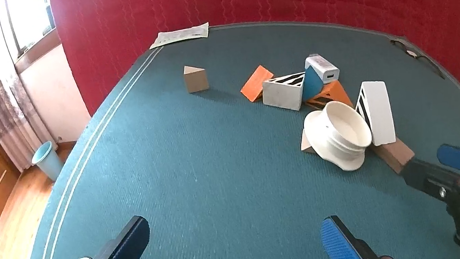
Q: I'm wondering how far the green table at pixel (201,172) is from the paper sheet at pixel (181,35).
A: roughly 45.5 cm
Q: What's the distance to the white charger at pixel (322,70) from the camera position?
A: roughly 22.9 cm
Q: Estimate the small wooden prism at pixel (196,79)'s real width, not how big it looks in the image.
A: roughly 3.1 cm
